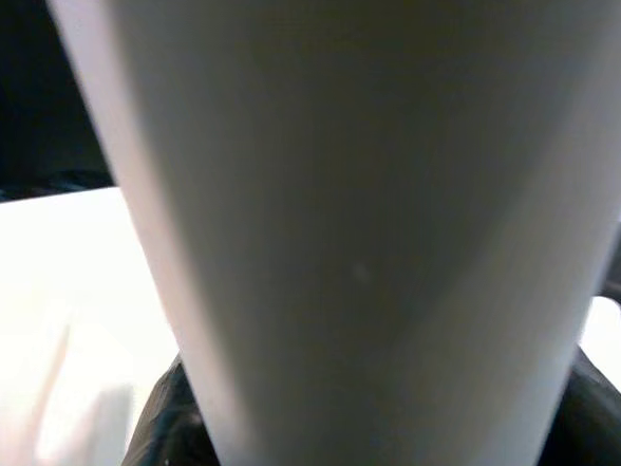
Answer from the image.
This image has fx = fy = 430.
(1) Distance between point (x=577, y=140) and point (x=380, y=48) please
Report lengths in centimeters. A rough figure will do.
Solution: 2 centimeters
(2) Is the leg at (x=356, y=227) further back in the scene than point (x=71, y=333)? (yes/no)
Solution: no
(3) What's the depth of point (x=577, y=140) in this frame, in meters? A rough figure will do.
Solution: 0.04 meters
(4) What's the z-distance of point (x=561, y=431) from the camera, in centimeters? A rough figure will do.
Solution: 6 centimeters
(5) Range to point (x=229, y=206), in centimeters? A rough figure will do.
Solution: 5 centimeters
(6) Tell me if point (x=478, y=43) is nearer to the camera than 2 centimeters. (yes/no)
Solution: no
